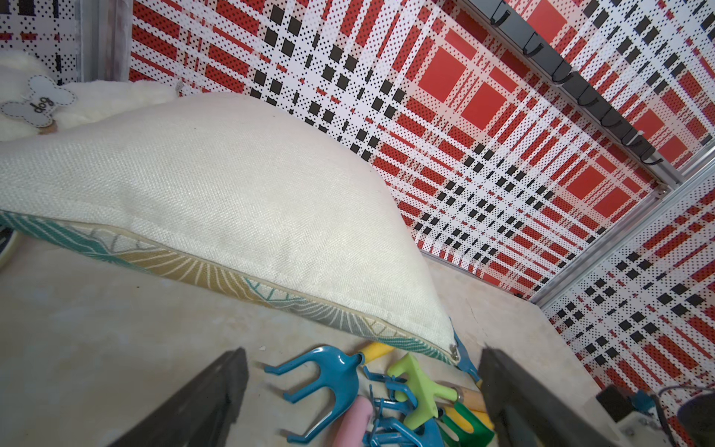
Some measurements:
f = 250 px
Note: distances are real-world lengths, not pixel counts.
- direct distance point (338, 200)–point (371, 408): 21.2 cm
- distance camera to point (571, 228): 73.2 cm
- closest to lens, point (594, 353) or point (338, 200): point (338, 200)
